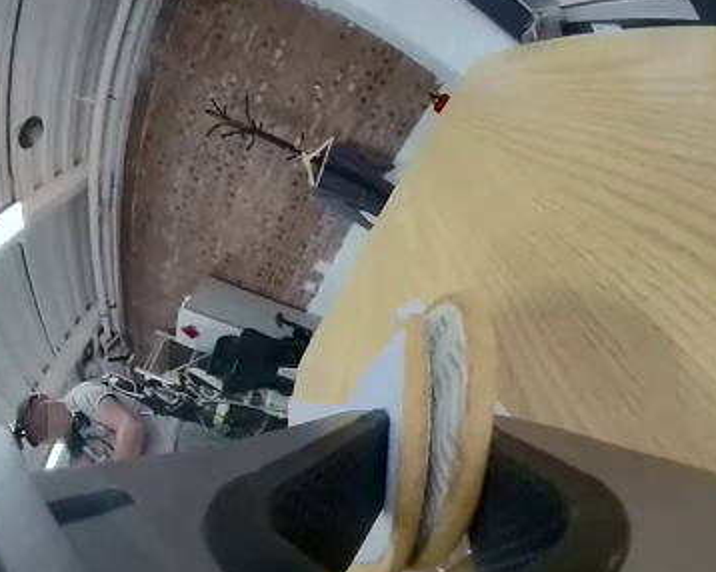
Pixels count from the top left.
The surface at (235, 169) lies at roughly 2430 millimetres from the camera.
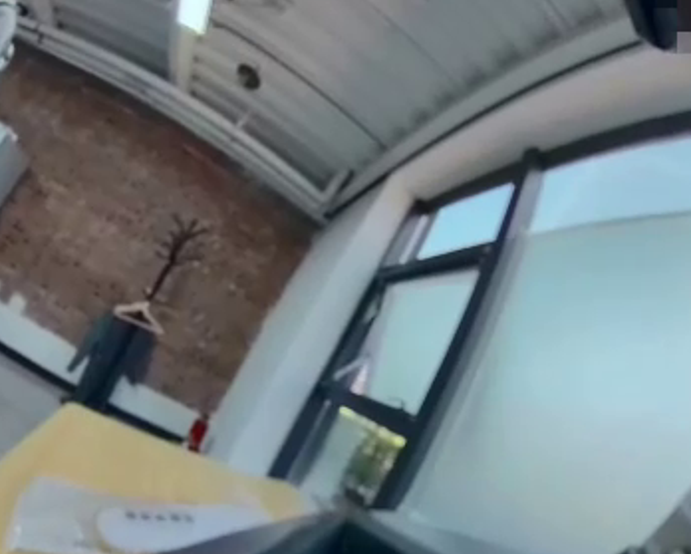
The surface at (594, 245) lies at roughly 966 millimetres from the camera.
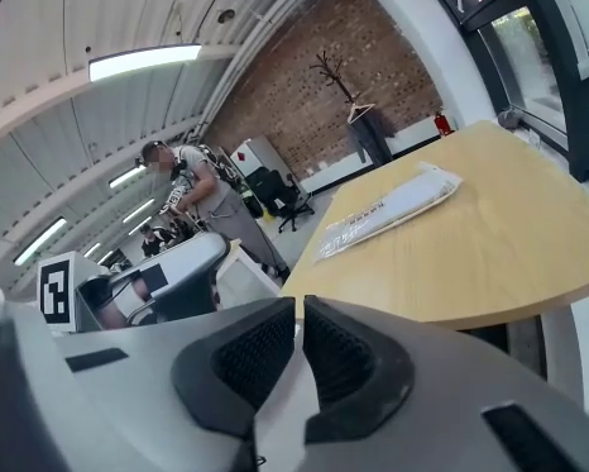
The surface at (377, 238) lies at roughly 384 millimetres from the camera.
